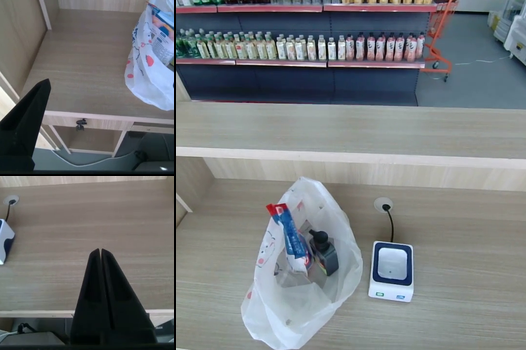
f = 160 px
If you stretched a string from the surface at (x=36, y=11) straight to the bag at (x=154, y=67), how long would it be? About 38.4 cm
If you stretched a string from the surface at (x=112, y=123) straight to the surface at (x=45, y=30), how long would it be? About 38.4 cm
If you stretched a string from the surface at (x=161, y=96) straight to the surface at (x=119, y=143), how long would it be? About 39.6 cm
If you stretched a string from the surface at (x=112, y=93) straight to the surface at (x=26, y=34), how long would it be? About 29.1 cm
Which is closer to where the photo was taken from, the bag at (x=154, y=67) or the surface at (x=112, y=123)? The bag at (x=154, y=67)
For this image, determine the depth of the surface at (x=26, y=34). About 46.1 cm
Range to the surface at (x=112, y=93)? About 41.3 cm
